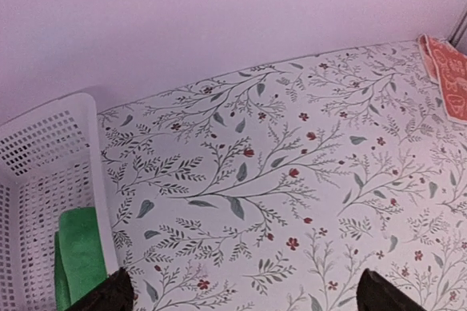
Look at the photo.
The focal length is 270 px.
How far is the green towel located at (78, 234) beyond where the jaws currently end, along the gripper axis? A rough figure will do. 140 mm
Please report the left/right offset of the white perforated basket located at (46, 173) from the gripper. A rough figure will do. left 340 mm
Please say if the green towel located at (78, 234) is on the left or right of the tool. left
